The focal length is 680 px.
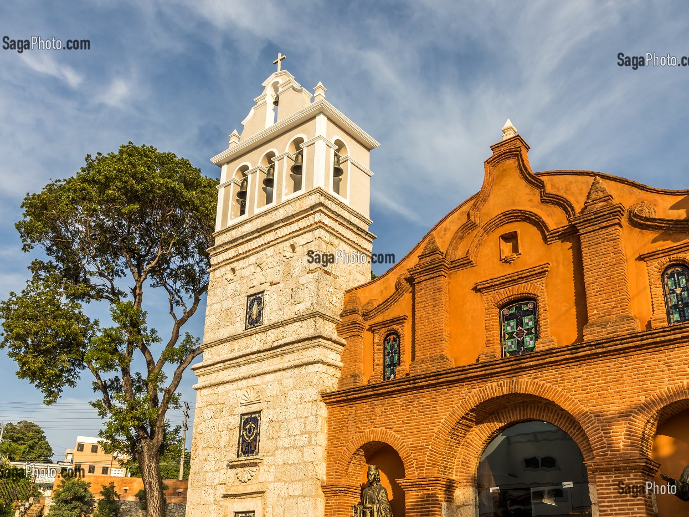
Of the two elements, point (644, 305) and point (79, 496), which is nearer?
point (644, 305)

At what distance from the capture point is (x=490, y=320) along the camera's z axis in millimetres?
13115

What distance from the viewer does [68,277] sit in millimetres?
22647

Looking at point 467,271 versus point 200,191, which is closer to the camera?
point 467,271

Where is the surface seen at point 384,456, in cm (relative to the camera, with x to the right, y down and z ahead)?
(82, 411, 1398)

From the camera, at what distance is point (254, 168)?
60.6ft

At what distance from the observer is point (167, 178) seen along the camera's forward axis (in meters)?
23.0

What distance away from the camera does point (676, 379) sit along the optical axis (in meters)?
10.0

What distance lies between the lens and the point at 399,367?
1423cm

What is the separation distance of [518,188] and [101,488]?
29050mm

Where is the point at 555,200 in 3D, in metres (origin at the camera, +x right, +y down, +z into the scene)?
(4.06, -1.11, 12.98)

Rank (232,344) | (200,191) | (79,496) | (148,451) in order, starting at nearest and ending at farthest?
(232,344)
(148,451)
(200,191)
(79,496)

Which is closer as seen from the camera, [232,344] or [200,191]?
[232,344]

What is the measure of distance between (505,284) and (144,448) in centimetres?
1241

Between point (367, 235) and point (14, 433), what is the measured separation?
198 ft

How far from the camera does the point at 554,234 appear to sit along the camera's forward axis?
1271cm

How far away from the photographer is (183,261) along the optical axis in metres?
24.3

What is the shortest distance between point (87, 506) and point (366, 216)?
20724 mm

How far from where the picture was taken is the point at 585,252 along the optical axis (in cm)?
1191

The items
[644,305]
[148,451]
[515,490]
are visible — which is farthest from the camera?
[148,451]

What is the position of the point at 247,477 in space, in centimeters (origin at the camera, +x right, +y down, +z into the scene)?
(-213, 478, 1479)

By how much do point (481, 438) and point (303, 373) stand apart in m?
4.10

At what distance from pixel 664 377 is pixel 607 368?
0.89 metres
